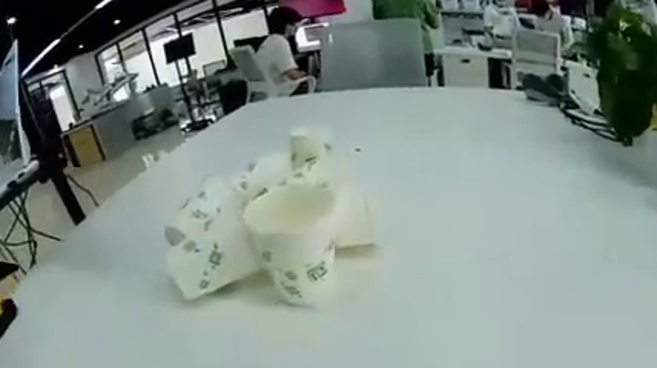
the paper cup at pixel x=290, y=220 width estimate: 6.2 cm.
the paper cup at pixel x=290, y=220 end-to-end length: 9.8 cm.
